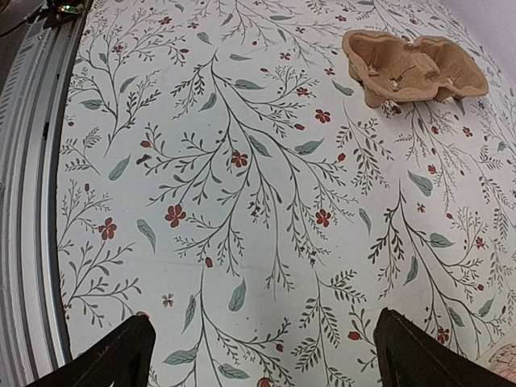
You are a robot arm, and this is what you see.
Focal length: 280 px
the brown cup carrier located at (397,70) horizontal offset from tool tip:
16.5 centimeters to the right
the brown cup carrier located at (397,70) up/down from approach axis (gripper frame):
10.0 centimeters up
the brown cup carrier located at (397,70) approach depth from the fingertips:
25.2 centimeters
